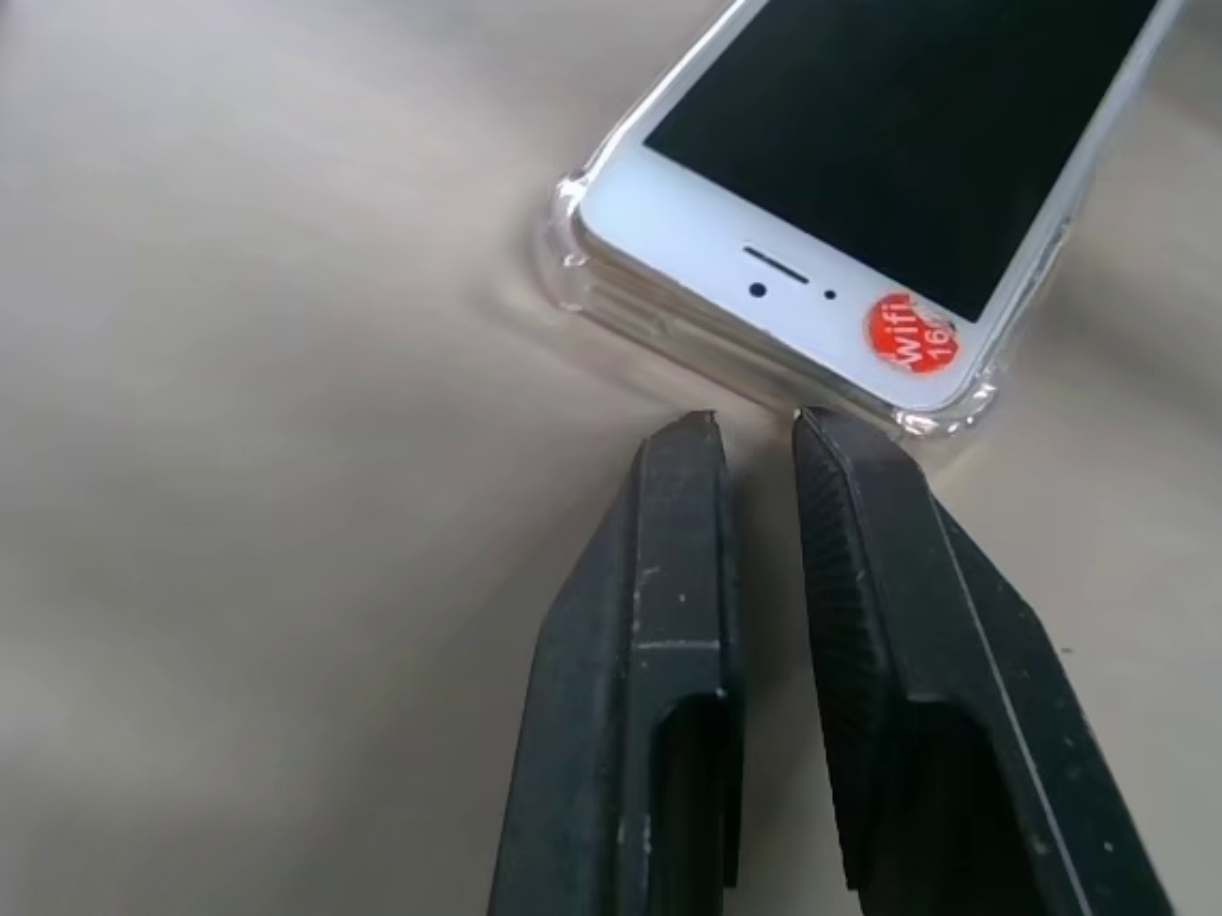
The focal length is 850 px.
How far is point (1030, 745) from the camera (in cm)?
5.6
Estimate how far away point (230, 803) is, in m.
0.08
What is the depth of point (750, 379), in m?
0.11
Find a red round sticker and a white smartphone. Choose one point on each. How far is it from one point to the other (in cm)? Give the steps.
Red round sticker: at (914, 339), depth ≈ 10.4 cm
White smartphone: at (852, 170), depth ≈ 11.4 cm
Gap across the image ≈ 2.5 cm
Depth gap = 11.4 − 10.4 = 1.0 cm
Total distance = √(gap across the image² + depth gap²) = √(2.5² + 1.0²) = 2.7 cm
